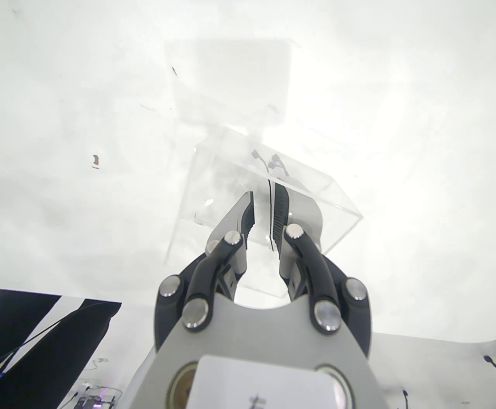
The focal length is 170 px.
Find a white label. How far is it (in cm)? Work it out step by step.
Position in the image: (224, 382)
Endpoints: (193, 382), (333, 382)
Apparent size = 333 - 193 = 140 px
Real size ≈ 3.6 cm
Distance = focal length × real size / apparent size = 170 × 3.6 / 140 = 4.4 cm
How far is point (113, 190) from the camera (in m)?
0.142
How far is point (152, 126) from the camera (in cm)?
11.5
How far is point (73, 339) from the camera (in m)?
0.557
